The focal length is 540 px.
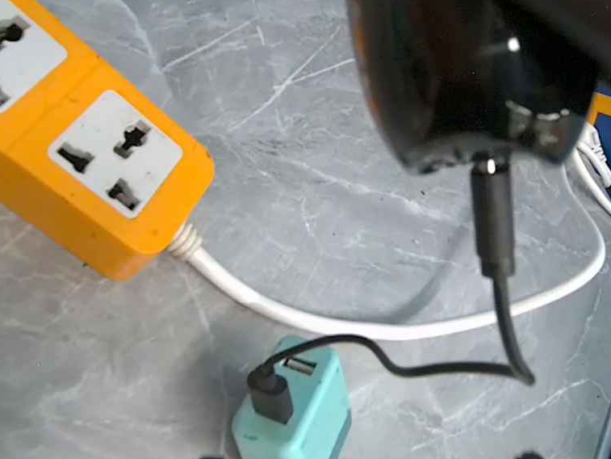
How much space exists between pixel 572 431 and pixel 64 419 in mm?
312

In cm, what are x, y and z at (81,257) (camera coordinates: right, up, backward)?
(-7.9, -0.8, -21.0)

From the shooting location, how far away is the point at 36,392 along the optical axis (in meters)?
0.20

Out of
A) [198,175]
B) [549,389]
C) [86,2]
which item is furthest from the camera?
[549,389]

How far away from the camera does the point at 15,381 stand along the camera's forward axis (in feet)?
0.63

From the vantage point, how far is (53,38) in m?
0.20

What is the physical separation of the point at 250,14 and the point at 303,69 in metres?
0.04

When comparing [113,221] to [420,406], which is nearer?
[113,221]

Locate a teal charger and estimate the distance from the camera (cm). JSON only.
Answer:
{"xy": [290, 429], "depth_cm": 20.3}

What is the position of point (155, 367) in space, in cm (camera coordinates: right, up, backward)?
(-5.4, -4.7, -21.8)

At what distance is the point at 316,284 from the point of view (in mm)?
271

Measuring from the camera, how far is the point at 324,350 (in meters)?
0.22

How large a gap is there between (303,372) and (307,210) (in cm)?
8.8

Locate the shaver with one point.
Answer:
(445, 53)

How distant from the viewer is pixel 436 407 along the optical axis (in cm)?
29.4

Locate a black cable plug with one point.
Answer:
(491, 212)

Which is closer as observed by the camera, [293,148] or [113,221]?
[113,221]

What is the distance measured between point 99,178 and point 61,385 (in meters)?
0.07

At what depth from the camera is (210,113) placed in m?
0.26

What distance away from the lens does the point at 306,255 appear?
271mm
